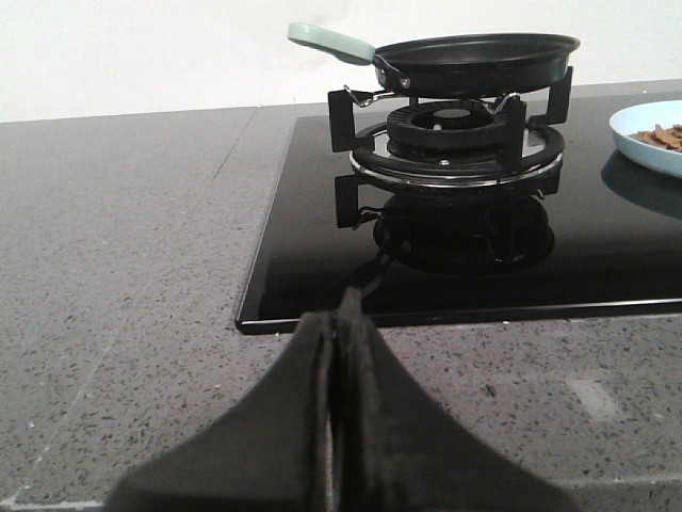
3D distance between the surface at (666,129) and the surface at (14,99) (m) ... 0.753
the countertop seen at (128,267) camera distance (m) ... 0.318
